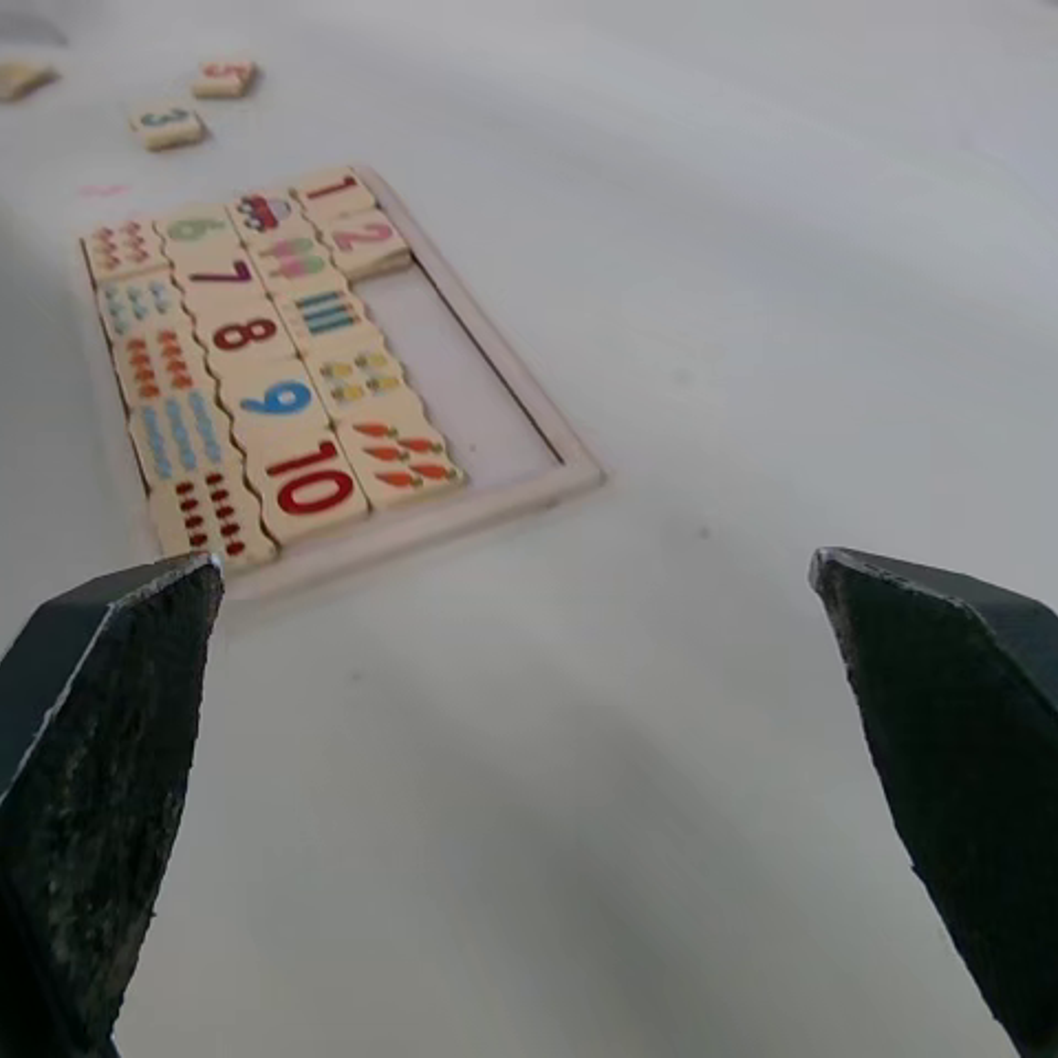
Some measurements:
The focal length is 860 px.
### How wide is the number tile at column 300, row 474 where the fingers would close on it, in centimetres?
2.7 centimetres

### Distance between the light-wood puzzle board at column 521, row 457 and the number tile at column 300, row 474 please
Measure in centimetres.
6.3 centimetres

